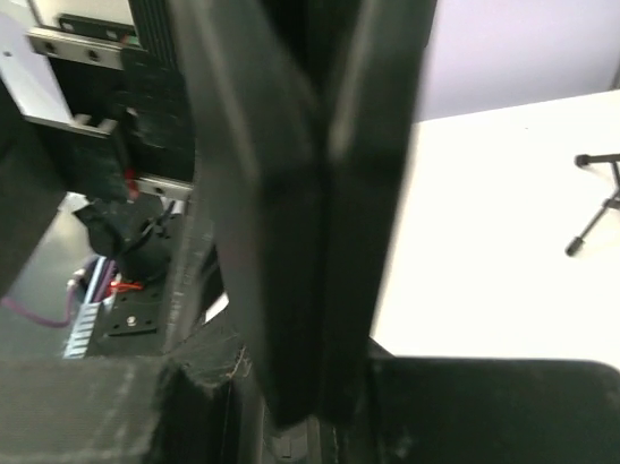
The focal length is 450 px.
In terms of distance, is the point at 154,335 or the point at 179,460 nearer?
the point at 179,460

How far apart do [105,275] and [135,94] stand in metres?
0.46

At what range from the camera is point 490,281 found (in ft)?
1.62

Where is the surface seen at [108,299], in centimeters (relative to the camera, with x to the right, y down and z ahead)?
(-25.6, 8.5, 55.1)

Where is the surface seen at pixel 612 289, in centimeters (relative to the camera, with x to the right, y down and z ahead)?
(31.4, 5.9, 46.7)

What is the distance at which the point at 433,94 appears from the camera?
771 mm

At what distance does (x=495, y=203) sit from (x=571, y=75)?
0.35 metres

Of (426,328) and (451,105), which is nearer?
(426,328)

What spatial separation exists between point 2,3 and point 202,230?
0.25m

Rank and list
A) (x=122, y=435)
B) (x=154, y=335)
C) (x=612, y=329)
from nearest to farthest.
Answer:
(x=122, y=435) < (x=612, y=329) < (x=154, y=335)

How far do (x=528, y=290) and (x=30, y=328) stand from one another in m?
0.59

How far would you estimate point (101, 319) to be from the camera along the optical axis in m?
0.53

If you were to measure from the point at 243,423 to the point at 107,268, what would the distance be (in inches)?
23.27

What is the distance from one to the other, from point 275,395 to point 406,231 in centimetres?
51.6

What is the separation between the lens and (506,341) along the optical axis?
0.44 m

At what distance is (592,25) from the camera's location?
70.0 centimetres

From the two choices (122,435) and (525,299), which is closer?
(122,435)

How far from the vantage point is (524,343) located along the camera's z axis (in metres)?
0.44

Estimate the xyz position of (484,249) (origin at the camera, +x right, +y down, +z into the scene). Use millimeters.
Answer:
(204, 21, 526)

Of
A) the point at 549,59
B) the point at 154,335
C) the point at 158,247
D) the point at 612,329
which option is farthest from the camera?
the point at 549,59

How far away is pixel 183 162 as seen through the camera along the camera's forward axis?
223 millimetres

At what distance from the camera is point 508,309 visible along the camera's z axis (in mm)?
467

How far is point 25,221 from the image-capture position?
0.21 m
